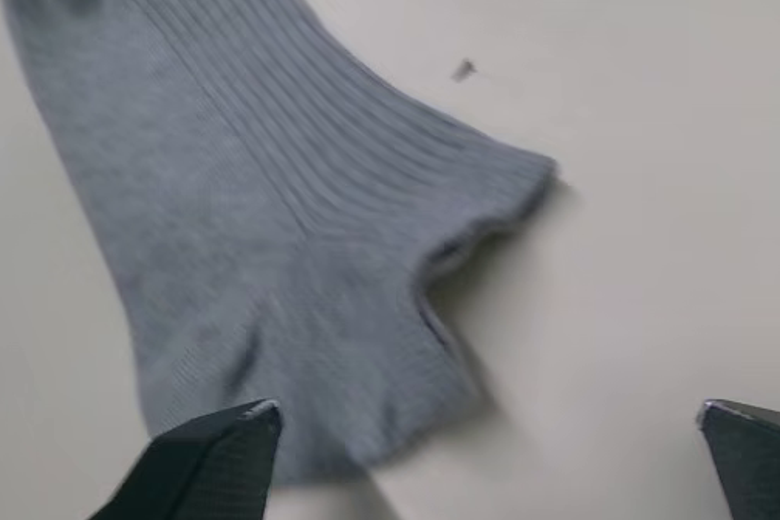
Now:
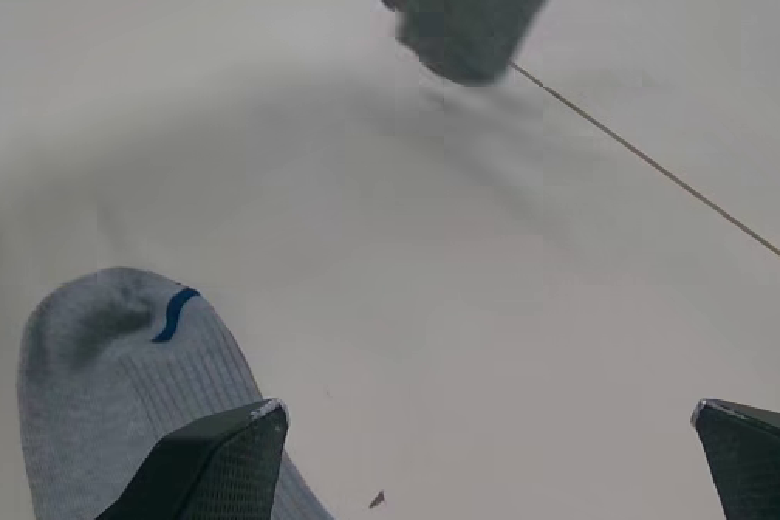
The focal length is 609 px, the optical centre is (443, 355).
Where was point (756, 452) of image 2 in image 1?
on the gripper
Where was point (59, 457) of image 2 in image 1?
[84, 105]
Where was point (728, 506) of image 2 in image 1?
on the gripper
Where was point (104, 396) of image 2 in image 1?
[117, 34]
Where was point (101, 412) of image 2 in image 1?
[117, 50]
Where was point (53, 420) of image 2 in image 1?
[69, 71]
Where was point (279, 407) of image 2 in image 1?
on the gripper
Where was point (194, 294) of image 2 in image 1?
out of view
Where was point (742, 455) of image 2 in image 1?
on the gripper
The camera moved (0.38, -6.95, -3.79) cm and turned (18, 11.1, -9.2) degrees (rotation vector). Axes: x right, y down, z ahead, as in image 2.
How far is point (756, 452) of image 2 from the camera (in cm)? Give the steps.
Same point in image 1: it moves with the camera, so can't triangulate
Estimated depth ≈ 8.4 cm
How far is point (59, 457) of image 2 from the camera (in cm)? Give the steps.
Same point in image 1: (84, 105)
Lens distortion: small
Without the rotation = (84, 105) rotated by (-18, -11.1, 9.2) degrees = (-18, 226)
Parallax in y = 226 − 457 = -231 px
Pixels from centre = 226 − 355 = -129 px
Depth = (focal length × move down − pixels from centre × move ahead) ÷ parallax = (609 × (-6.95) − (-129) × (-3.79)) ÷ (-231) = (-4232.55 − 488.91) ÷ (-231) = -4721.46 ÷ (-231) = 20.4 cm
